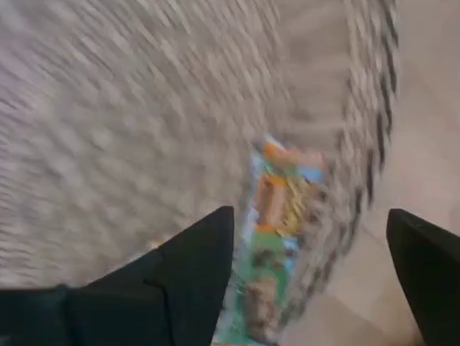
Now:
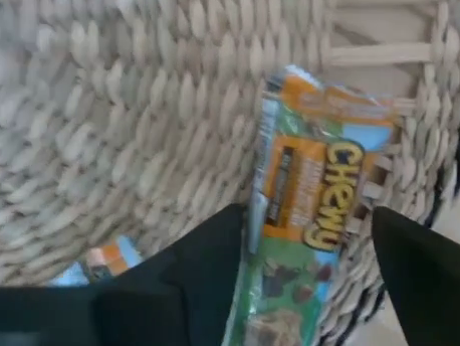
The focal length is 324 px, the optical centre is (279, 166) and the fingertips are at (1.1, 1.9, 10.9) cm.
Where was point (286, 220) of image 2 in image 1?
[269, 221]
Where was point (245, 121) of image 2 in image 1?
[241, 168]
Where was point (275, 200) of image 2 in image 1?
[263, 210]
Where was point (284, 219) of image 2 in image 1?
[268, 220]
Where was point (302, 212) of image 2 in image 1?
[278, 216]
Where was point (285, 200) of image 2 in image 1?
[268, 210]
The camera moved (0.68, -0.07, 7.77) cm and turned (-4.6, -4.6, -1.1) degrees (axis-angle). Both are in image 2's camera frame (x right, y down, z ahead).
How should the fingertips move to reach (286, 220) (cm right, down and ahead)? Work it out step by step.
Match in image 1: (269, 221)
Lens distortion: small
With the camera's turn undone = (269, 221) rotated by (4.6, 4.6, 1.1) degrees = (294, 195)
Shift in y = 195 − 220 = -25 px
Pixels from centre = 195 − 166 = 29 px
Depth = (focal length × move down − pixels from centre × move ahead) ÷ shift = (324 × (-0.07) − 29 × 7.77) ÷ (-25) = (-22.68 − 225.33) ÷ (-25) = -248.01 ÷ (-25) = 9.9 cm
Right of the camera = (x − centre x) × depth ÷ focal length = (286 − 279) × 9.9 ÷ 324 = 0.2 cm
Down from the camera = (y − centre y) × depth ÷ focal length = (220 − 166) × 9.9 ÷ 324 = 1.7 cm
Offset = (right, down, depth) − fingertips = (0.2, 1.7, 9.9) − (1.1, 1.9, 10.9) = (-0.9, -0.2, -1.0) cm
Would closing now pinch that exact spot? yes
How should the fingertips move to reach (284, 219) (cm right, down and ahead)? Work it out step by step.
Match in image 1: (268, 220)
Lens distortion: small
With the camera's turn undone = (268, 220) rotated by (4.6, 4.6, 1.1) degrees = (293, 194)
Shift in y = 194 − 219 = -25 px
Pixels from centre = 194 − 166 = 28 px
Depth = (focal length × move down − pixels from centre × move ahead) ÷ shift = (324 × (-0.07) − 28 × 7.77) ÷ (-25) = (-22.68 − 217.56) ÷ (-25) = -240.24 ÷ (-25) = 9.6 cm
Right of the camera = (x − centre x) × depth ÷ focal length = (284 − 279) × 9.6 ÷ 324 = 0.1 cm
Down from the camera = (y − centre y) × depth ÷ focal length = (219 − 166) × 9.6 ÷ 324 = 1.6 cm
Offset = (right, down, depth) − fingertips = (0.1, 1.6, 9.6) − (1.1, 1.9, 10.9) = (-1.0, -0.3, -1.3) cm
Would closing now pinch that exact spot? yes
